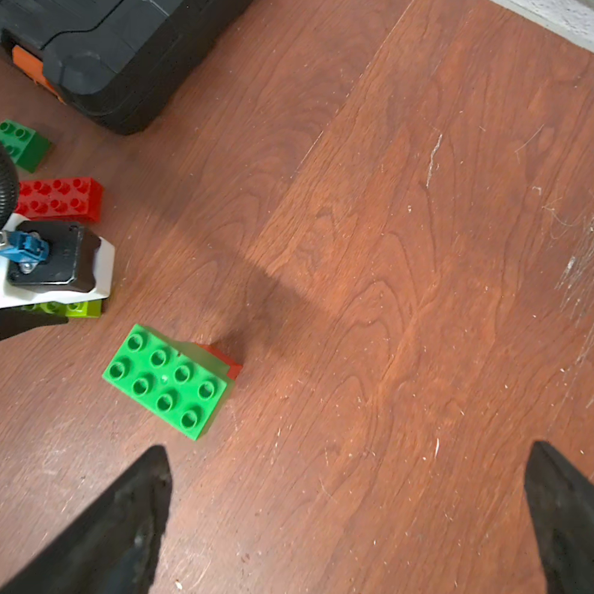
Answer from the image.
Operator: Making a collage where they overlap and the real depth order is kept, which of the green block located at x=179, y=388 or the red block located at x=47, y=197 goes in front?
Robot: the green block
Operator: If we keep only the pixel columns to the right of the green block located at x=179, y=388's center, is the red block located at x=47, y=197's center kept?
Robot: no
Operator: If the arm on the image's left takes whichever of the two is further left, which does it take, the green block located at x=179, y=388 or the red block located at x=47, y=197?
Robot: the red block
